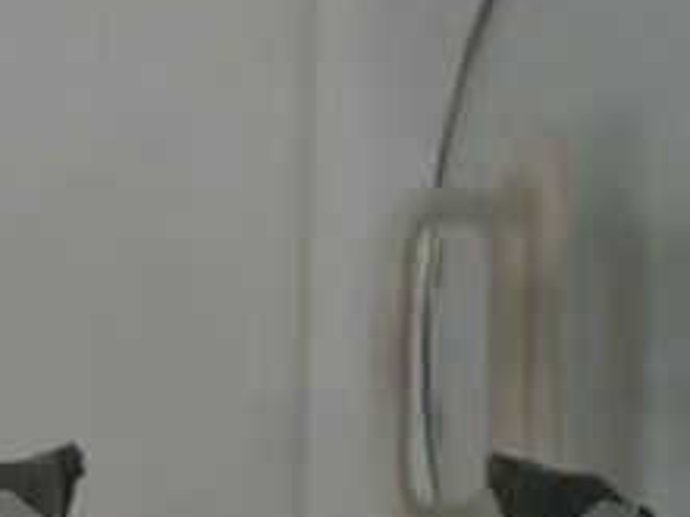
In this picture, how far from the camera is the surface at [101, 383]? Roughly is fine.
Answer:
0.60 meters
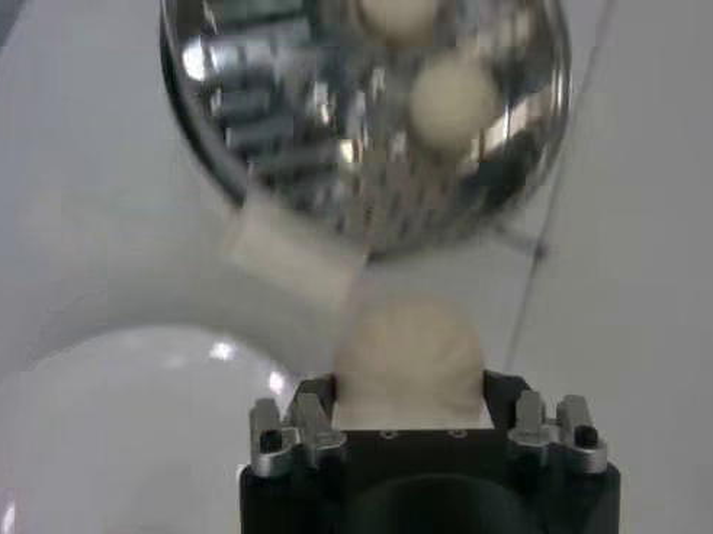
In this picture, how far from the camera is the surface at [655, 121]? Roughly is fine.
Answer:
0.67 meters
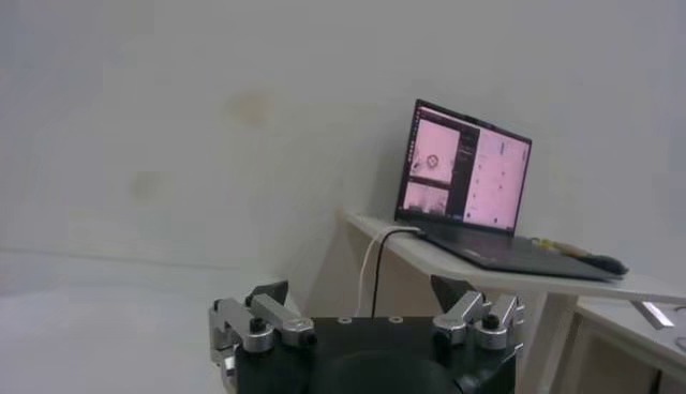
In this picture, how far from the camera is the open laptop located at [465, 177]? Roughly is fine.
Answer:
0.78 meters
